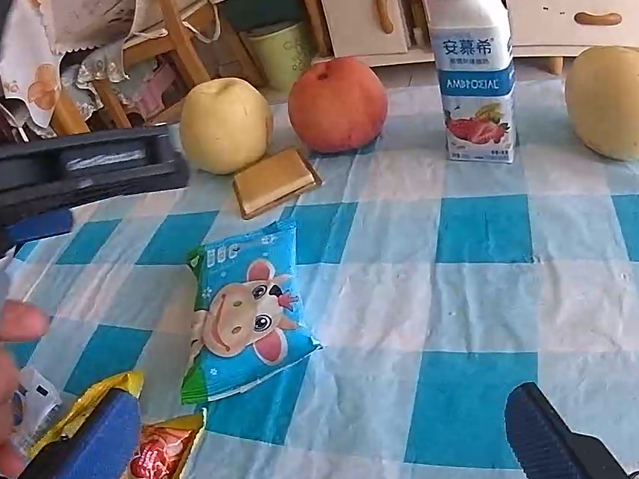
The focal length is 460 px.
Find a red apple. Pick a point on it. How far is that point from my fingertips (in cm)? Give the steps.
Where the fingertips would meet: pixel (330, 390), depth: about 12.9 cm
Red apple: pixel (338, 105), depth: about 31.4 cm
Forward = object depth - fingertip depth = 31.4 - 12.9 = 18.5 cm
Right of the fingertips: about 0.7 cm
Down from the fingertips: about -14.9 cm
Total distance = sqrt(forward^2 + right^2 + down^2) = sqrt(18.5^2 + 0.7^2 + (-14.9)^2) = 23.8 cm
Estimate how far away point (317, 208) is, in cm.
30.9
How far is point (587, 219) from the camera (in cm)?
23.4
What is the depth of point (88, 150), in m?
0.14
